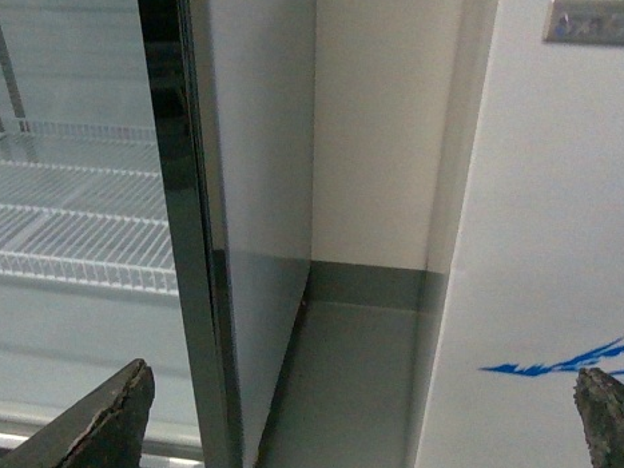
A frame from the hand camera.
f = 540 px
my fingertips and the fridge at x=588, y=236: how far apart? Distance is 31.0 centimeters.
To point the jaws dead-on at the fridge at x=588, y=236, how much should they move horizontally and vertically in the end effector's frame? Go 17.4 centimeters right and 8.8 centimeters down.
